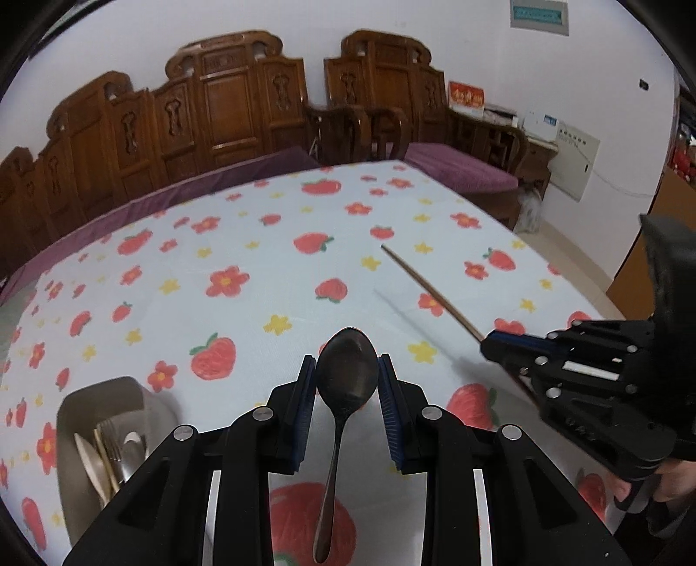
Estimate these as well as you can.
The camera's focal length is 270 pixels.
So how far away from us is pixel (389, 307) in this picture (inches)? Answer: Roughly 11 inches.
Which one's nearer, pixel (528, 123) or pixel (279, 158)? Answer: Pixel (279, 158).
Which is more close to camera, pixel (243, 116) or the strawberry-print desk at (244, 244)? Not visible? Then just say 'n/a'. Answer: The strawberry-print desk at (244, 244).
